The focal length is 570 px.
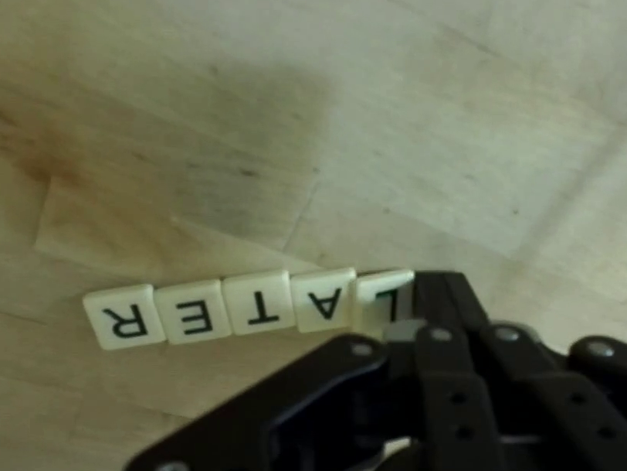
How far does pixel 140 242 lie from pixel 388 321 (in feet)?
0.247

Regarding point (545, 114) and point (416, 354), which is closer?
point (416, 354)

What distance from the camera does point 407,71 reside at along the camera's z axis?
13.7cm

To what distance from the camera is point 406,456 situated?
3.55 inches

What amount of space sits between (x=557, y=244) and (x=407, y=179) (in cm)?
5.3

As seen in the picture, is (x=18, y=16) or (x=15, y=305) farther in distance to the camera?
(x=15, y=305)

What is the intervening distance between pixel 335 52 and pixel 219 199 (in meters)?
0.047

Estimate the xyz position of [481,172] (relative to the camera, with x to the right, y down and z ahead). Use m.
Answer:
(0.045, -0.017, 0.152)

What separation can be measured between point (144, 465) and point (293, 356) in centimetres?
9.3

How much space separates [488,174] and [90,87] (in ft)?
0.333

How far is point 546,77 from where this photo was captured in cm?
14.0

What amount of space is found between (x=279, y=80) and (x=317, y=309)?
6.7 cm

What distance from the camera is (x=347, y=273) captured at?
6.39 inches

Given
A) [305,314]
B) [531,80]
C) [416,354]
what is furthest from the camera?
[305,314]

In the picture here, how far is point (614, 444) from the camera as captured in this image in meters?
0.083

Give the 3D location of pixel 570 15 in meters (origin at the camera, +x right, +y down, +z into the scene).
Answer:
(0.061, -0.052, 0.133)

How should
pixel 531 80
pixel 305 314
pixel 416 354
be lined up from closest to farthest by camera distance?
pixel 416 354 < pixel 531 80 < pixel 305 314

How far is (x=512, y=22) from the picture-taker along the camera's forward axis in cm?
13.3

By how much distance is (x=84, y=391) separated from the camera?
17.7cm

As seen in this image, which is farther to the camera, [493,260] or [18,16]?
[493,260]

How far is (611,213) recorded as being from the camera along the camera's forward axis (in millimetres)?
162

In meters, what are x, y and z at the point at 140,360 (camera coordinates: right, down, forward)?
(-0.052, 0.038, 0.173)

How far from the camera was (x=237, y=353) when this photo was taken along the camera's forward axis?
0.576 ft
